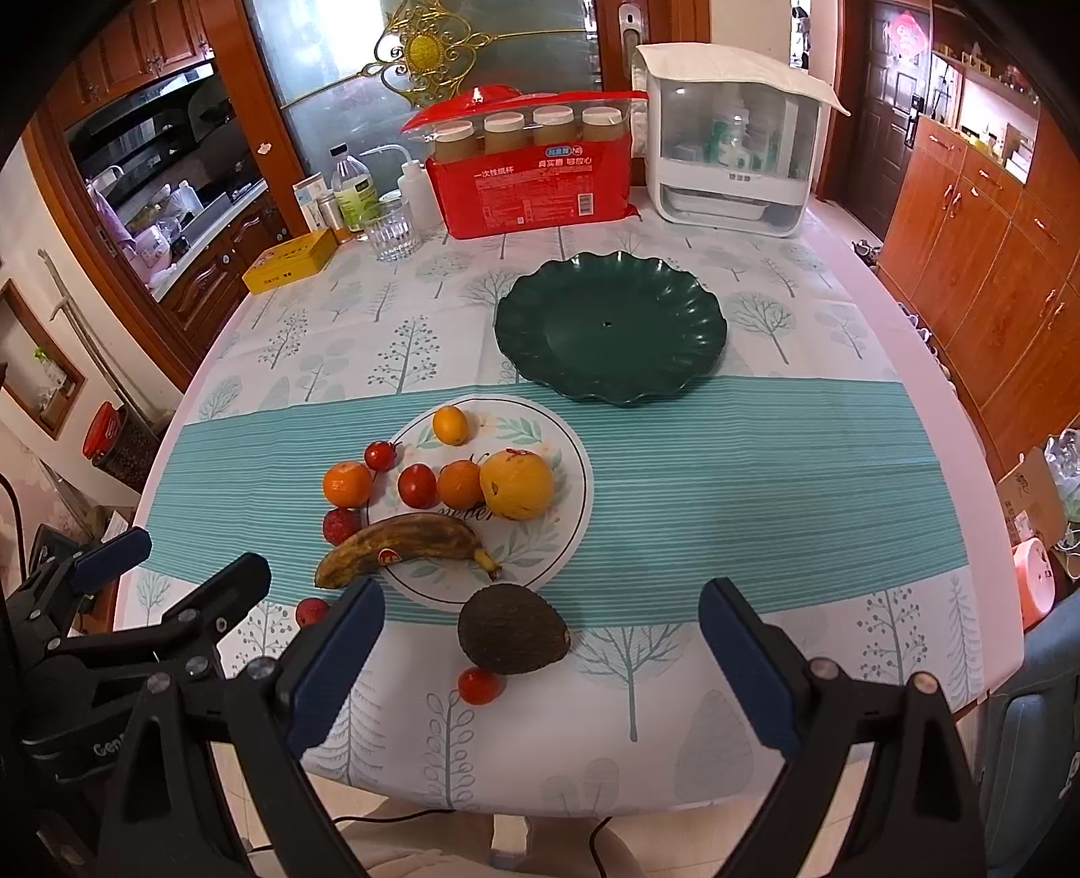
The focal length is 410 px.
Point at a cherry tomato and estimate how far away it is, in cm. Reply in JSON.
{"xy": [478, 687], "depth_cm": 24.2}
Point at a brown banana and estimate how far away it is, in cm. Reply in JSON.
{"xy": [418, 535], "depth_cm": 29.4}
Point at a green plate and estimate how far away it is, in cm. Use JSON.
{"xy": [620, 327], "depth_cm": 41.4}
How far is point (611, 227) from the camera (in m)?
0.55
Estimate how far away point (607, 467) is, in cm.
34.1
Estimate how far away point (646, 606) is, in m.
0.28
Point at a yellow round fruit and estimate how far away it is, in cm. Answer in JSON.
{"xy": [515, 479], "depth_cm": 28.9}
